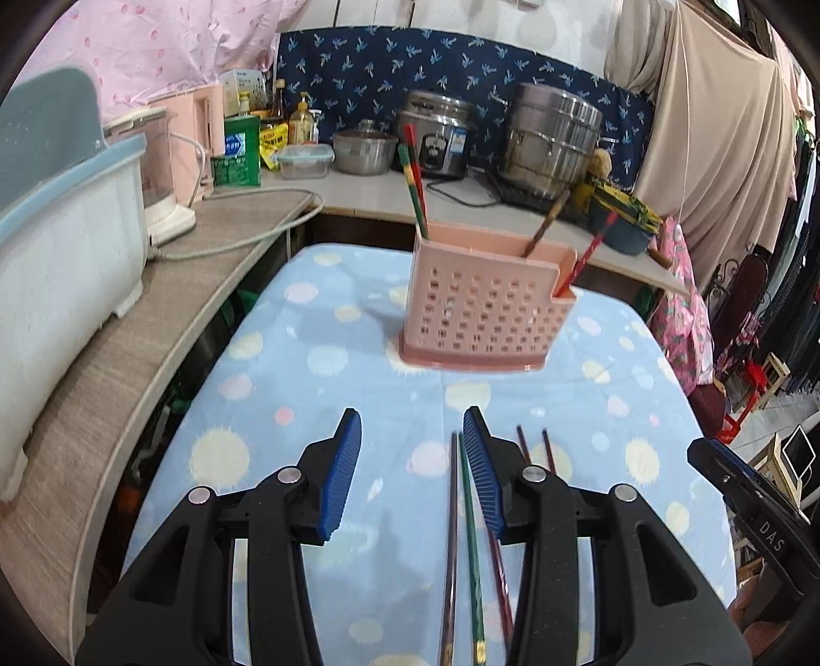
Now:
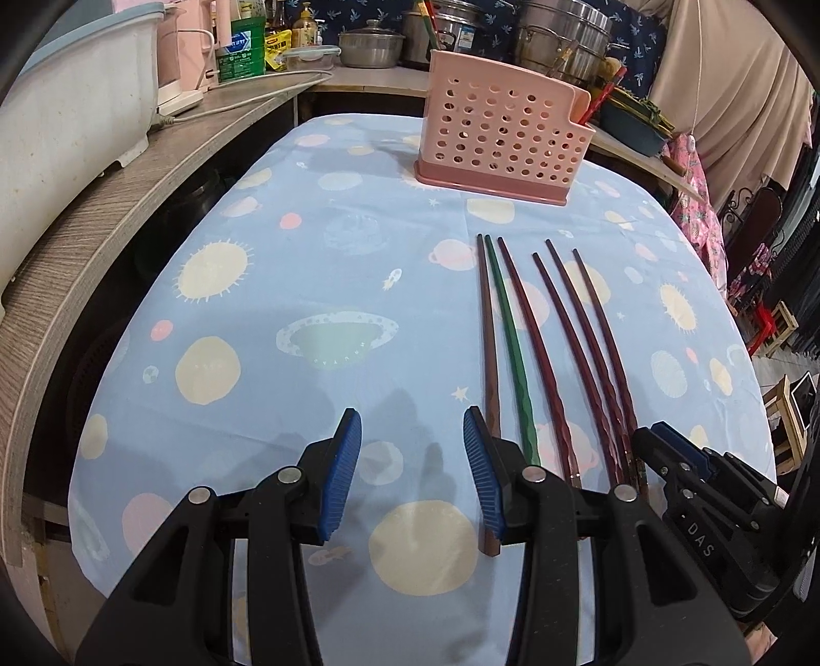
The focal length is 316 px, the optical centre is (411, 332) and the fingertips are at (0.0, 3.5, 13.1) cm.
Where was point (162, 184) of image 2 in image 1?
[163, 372]
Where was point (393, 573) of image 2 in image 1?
out of view
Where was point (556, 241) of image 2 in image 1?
[526, 425]
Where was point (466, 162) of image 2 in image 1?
[447, 346]
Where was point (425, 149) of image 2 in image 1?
[409, 330]
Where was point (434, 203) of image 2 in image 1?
[414, 397]
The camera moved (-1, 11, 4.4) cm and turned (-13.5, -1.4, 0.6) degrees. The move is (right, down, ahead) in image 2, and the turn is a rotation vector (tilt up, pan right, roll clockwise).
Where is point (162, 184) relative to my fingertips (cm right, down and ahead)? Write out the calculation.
Match in image 1: (163, 372)
Lens distortion: too large to triangulate
Depth ≈ 17.7 cm
Right of the camera ≈ -20.5 cm
Down from the camera ≈ -12.1 cm
Offset = (right, down, depth) - fingertips = (-20.5, -12.1, 17.7) - (0.0, 3.5, 13.1) = (-20.5, -15.6, 4.6) cm
Is that point where the fingertips would close? no
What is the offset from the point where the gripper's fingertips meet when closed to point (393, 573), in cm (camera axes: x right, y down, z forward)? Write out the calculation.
Match in image 1: out of view, so can't triangulate
Depth ≈ 11.8 cm
Right of the camera ≈ -0.8 cm
Down from the camera ≈ 11.5 cm
Offset = (right, down, depth) - fingertips = (-0.8, 11.5, 11.8) - (0.0, 3.5, 13.1) = (-0.8, 8.0, -1.3) cm
Is that point where the fingertips would close? no
